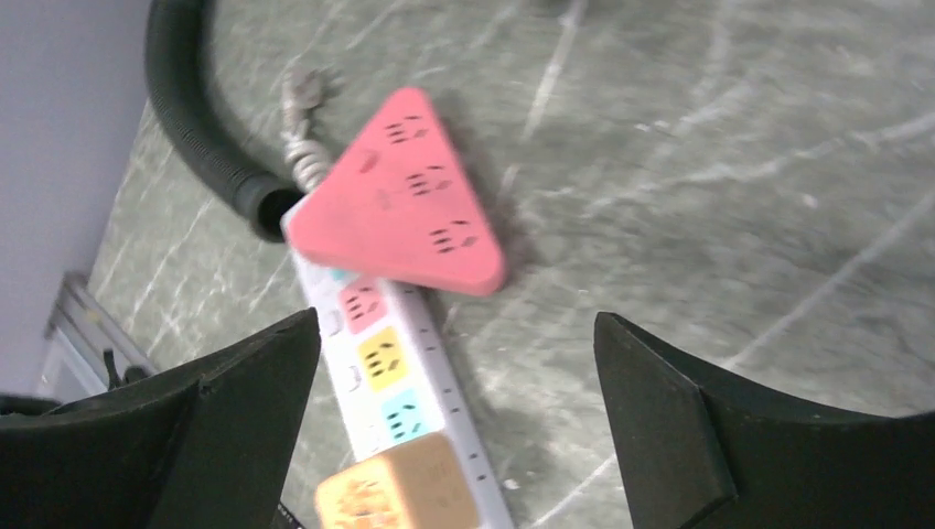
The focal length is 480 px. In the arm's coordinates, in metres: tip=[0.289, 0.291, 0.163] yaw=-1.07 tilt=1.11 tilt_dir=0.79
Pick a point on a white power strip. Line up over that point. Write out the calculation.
White power strip: pixel (400, 401)
Spot straight below the gripper: (597, 330)
Offset right in the picture: about -0.118 m
Offset up in the picture: about -0.044 m
Picture right, in the arm's axes = (cos(yaw), sin(yaw)) = (cos(-1.07), sin(-1.07)) = (0.480, -0.877)
Picture up, in the arm's axes = (-sin(yaw), cos(yaw)) = (0.877, 0.480)
Move = offset right * picture right + offset up * picture up = -0.118 * (0.480, -0.877) + (-0.044) * (0.877, 0.480) = (-0.095, 0.082) m
Target = tip + move = (0.289, 0.291) + (-0.095, 0.082) = (0.194, 0.373) m
Distance to move = sqrt((-0.095)^2 + 0.082^2) = 0.125 m
Lined up before moving (within 0.02 m)? 0.125 >= 0.02, so no
